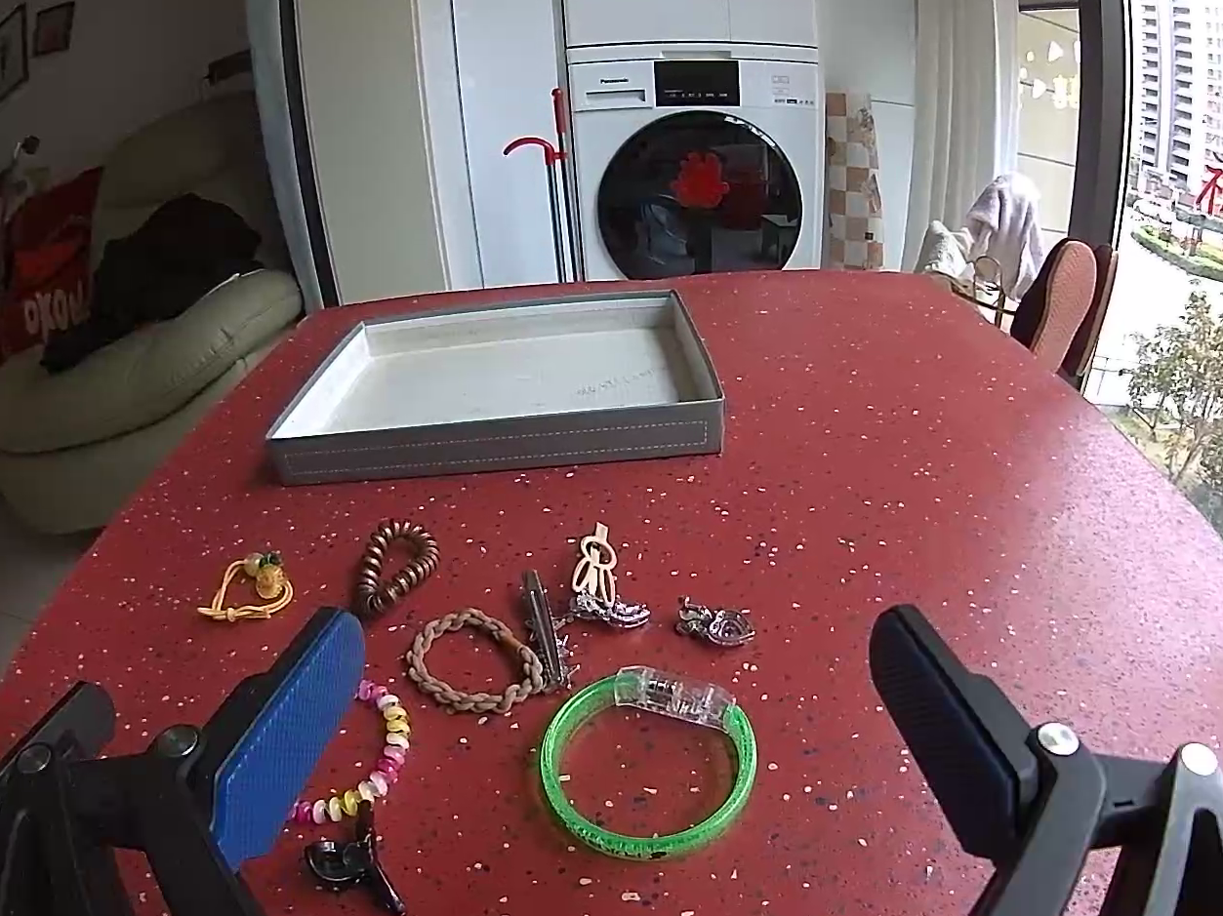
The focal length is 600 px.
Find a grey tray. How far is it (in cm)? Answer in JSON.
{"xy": [562, 380], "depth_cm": 45.1}
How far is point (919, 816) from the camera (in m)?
0.16
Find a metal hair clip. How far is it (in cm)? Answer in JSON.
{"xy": [725, 627], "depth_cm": 24.3}
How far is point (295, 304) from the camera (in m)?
1.17
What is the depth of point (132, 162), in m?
1.23
